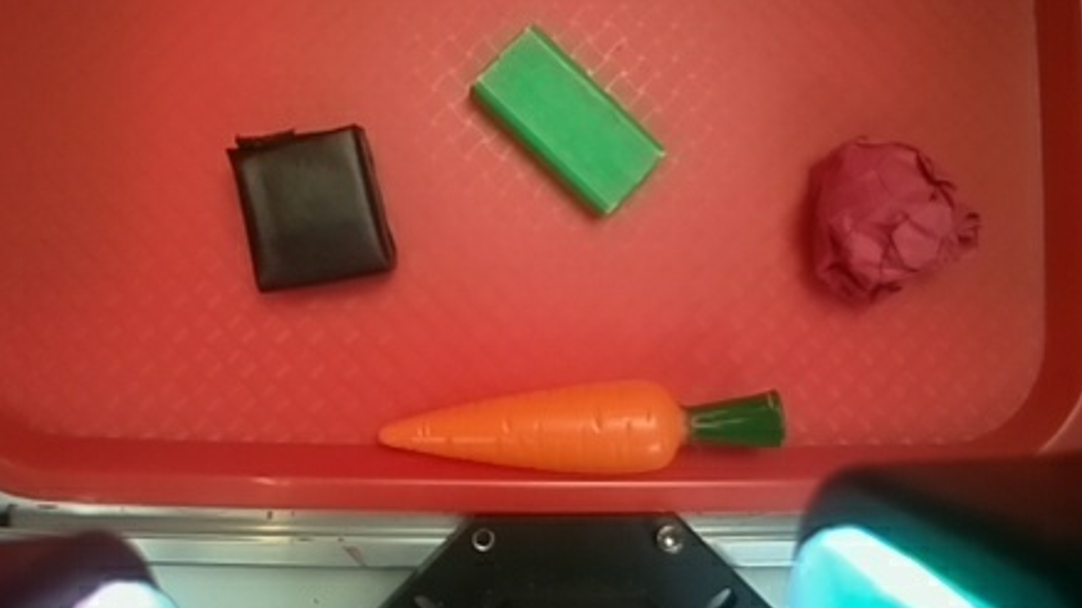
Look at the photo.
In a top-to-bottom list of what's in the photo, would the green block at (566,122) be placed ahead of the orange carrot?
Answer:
yes
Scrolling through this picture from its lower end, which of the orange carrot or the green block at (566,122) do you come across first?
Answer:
the orange carrot
